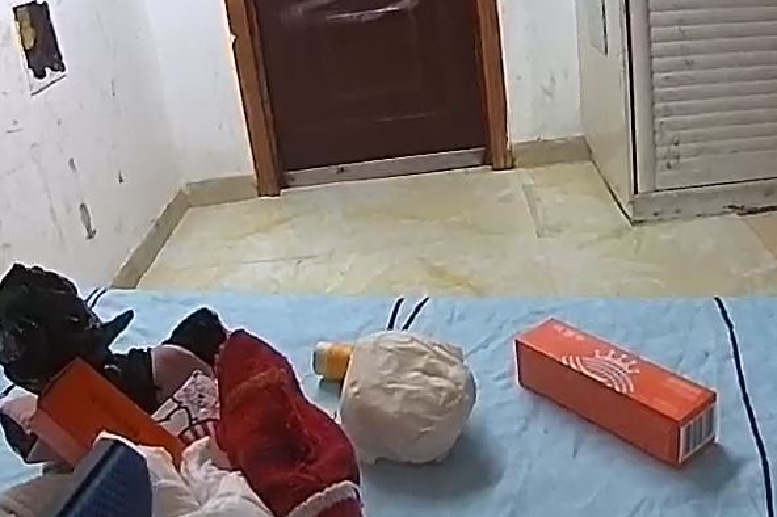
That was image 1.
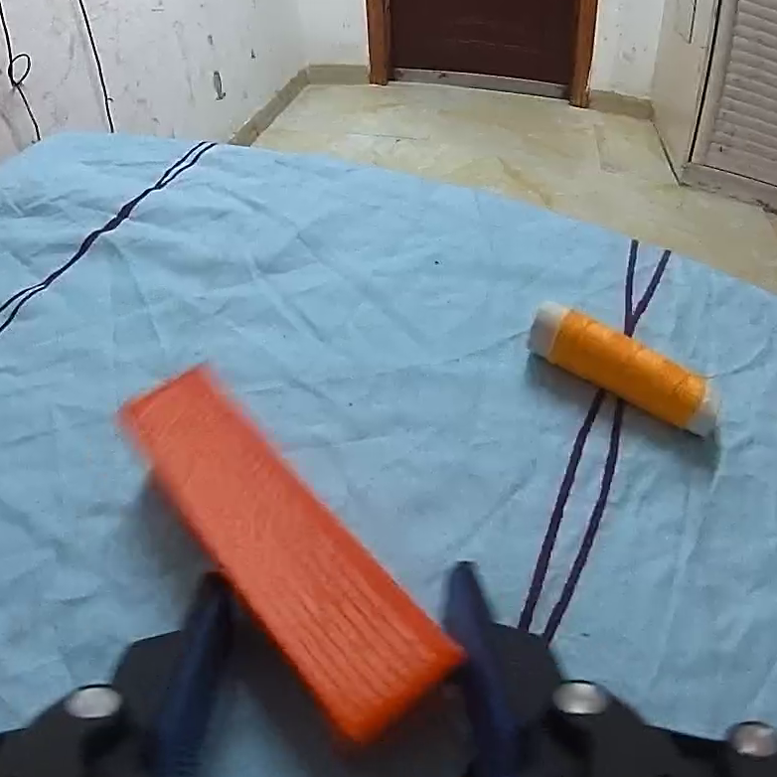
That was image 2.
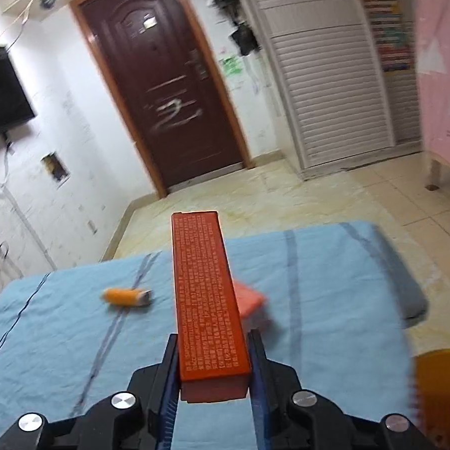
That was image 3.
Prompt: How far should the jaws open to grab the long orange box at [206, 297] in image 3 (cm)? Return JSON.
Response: {"answer_cm": 2.4}

